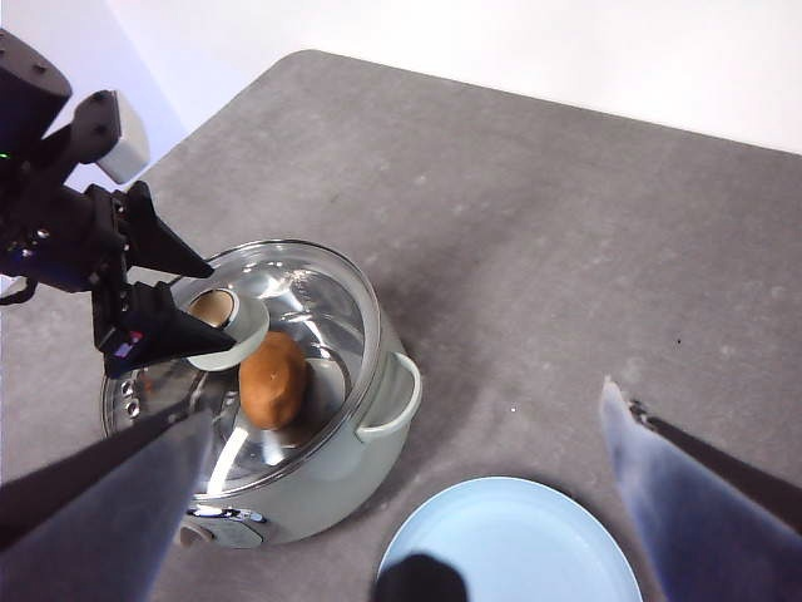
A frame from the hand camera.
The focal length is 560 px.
From the wrist camera's view, which side of the orange-brown potato faces away from the gripper: right or left?
=> Left.
Suppose a robot drags the orange-brown potato a little to the left. Relative to the image, is that away from the centre or toward the centre?
=> Away from the centre.
